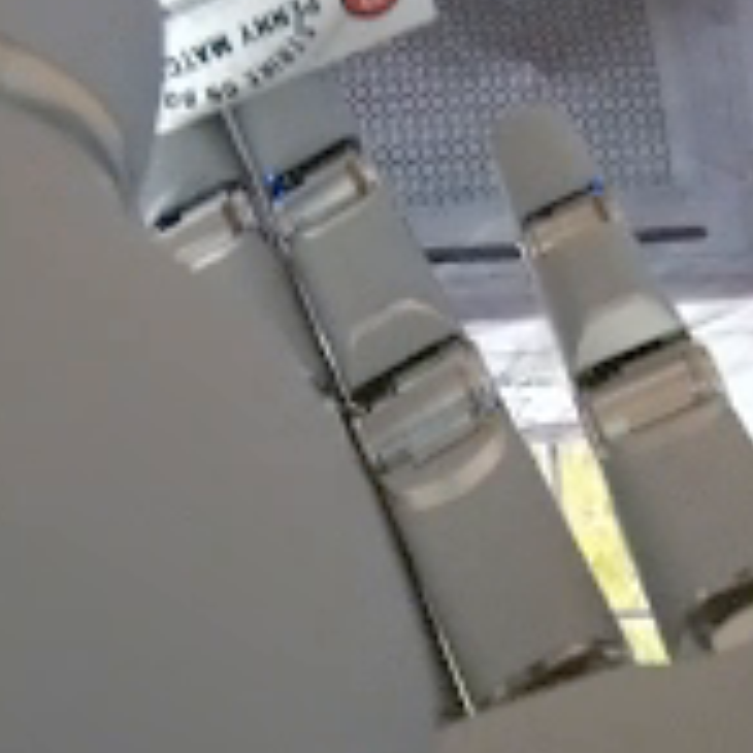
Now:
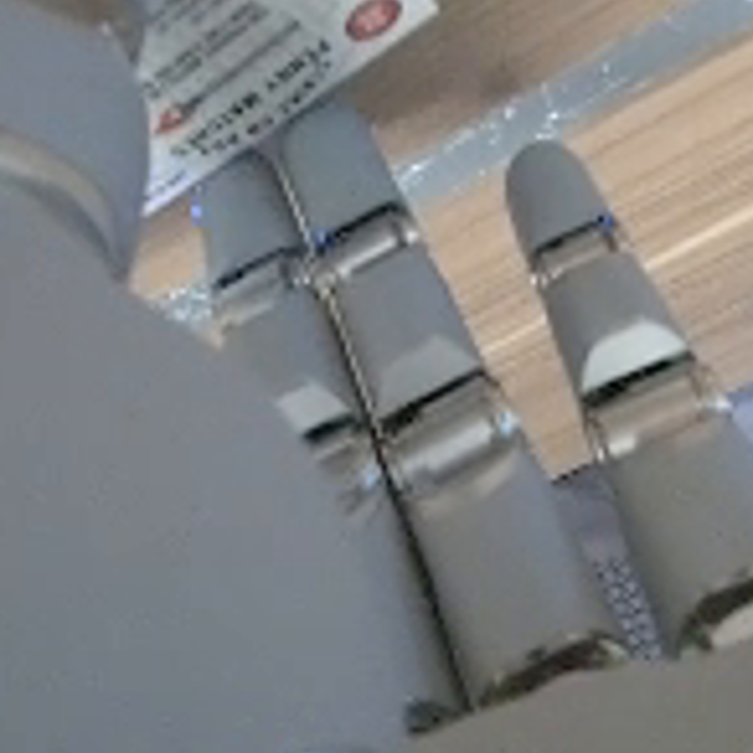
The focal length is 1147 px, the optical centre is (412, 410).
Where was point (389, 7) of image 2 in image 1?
moved
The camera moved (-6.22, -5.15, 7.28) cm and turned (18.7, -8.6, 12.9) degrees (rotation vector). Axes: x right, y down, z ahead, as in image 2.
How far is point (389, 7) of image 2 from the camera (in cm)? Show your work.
Match in image 1: it moved, so can't triangulate
Estimated depth ≈ 14.2 cm
